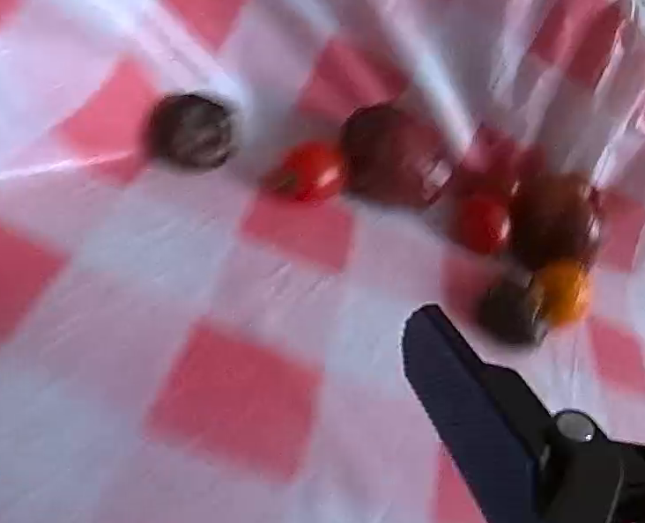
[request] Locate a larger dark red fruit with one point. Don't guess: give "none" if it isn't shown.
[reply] 396,156
